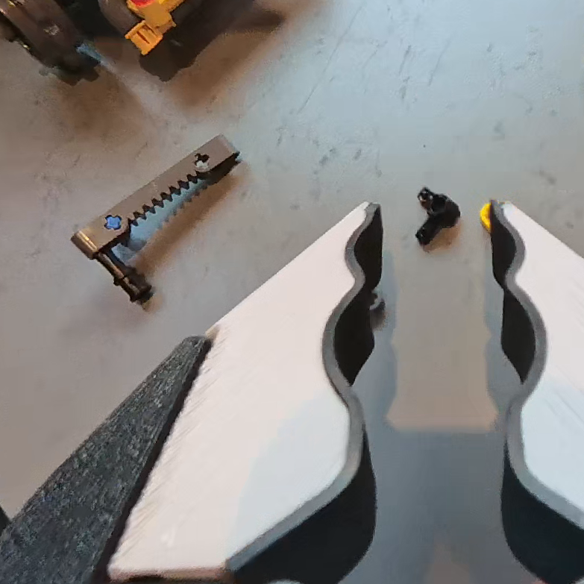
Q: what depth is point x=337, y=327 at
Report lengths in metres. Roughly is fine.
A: 0.10
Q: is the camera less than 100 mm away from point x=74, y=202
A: No.
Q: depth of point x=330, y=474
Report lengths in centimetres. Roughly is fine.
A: 7
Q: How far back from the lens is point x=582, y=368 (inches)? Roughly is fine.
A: 3
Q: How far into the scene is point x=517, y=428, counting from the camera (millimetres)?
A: 74
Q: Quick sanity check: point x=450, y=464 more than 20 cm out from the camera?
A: No.
